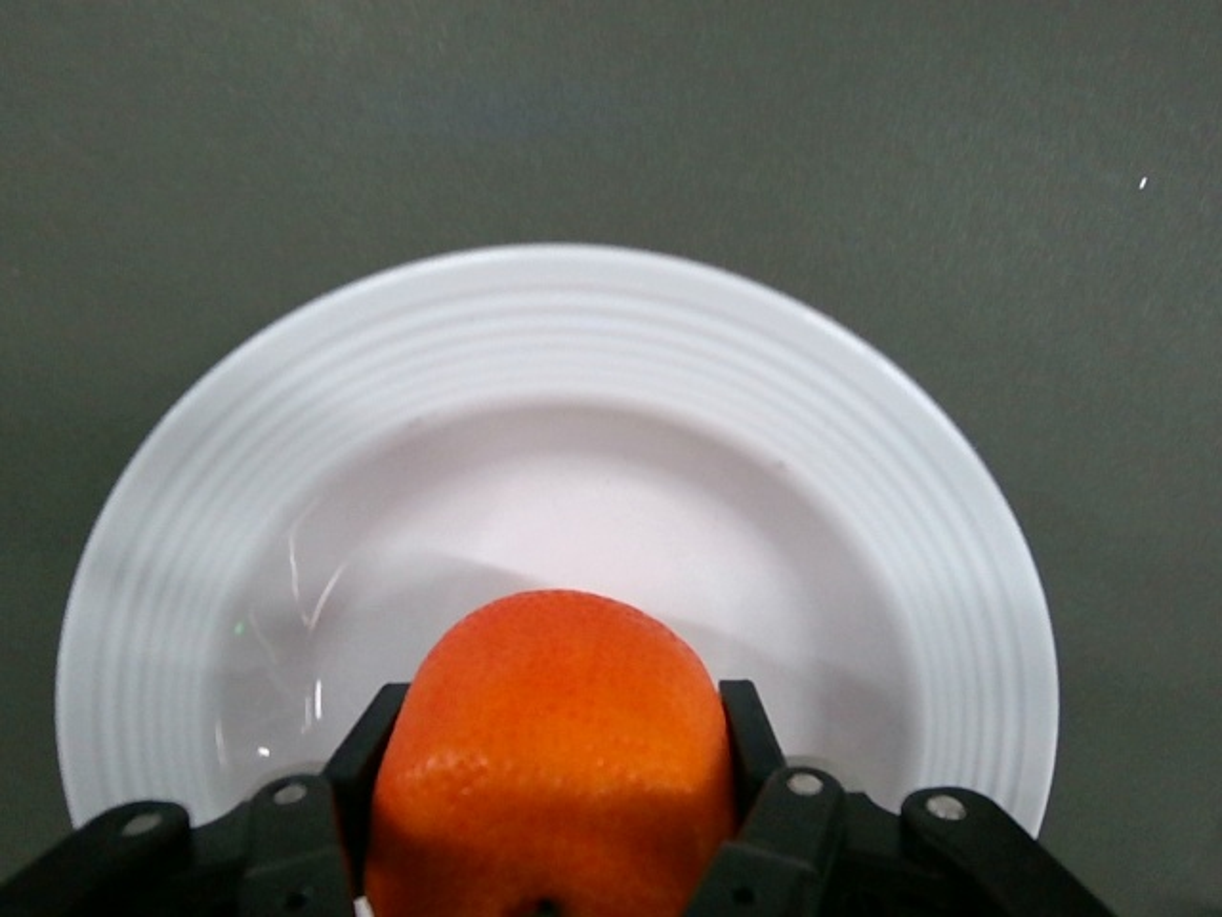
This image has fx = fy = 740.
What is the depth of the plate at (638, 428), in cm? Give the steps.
Real size ≈ 19.4 cm
Opposite edges: (91, 532), (1021, 539)
Apparent size = √((1021 − 91)² + (539 − 532)²) = 930 px
Distance = focal length × real size / apparent size = 740 × 19.4 / 930 = 15.4 cm
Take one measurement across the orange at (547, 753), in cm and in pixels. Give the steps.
Real size ≈ 5.6 cm
Opposite edges: (386, 753), (728, 753)
Apparent size = 728 − 386 = 342 px
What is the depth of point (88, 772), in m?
0.161
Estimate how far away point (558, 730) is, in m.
0.113
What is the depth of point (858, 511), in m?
0.159
